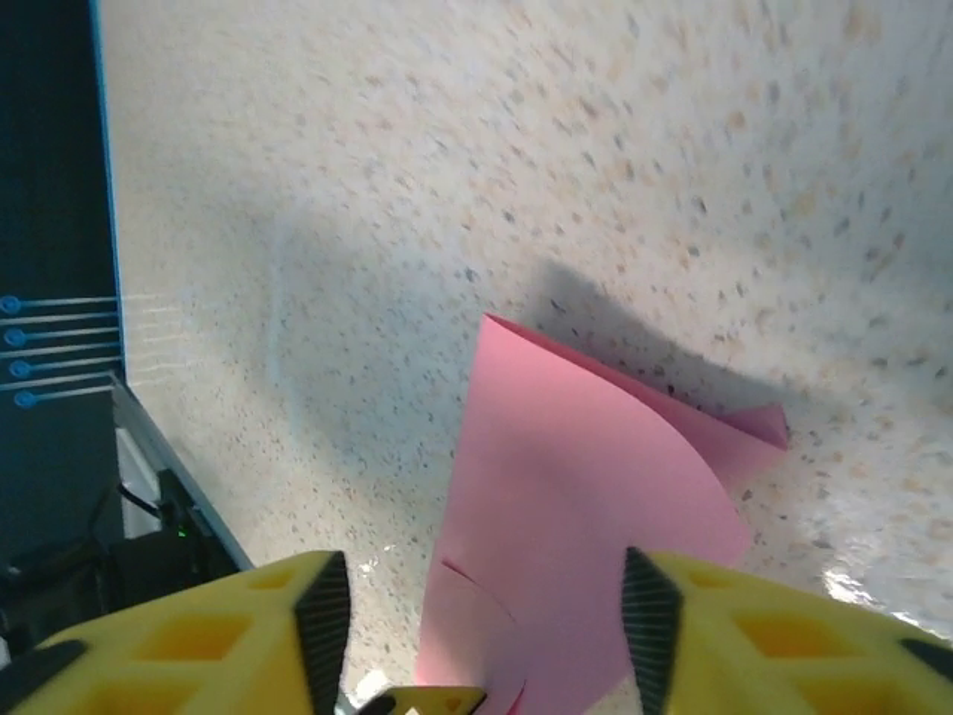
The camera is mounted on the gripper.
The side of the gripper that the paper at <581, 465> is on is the right.
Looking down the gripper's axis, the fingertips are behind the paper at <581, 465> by 6.7 cm.
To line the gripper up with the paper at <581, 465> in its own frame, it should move 2.7 cm right and 2.6 cm down.
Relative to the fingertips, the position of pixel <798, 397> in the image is higher.
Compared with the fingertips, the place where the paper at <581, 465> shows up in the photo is higher.
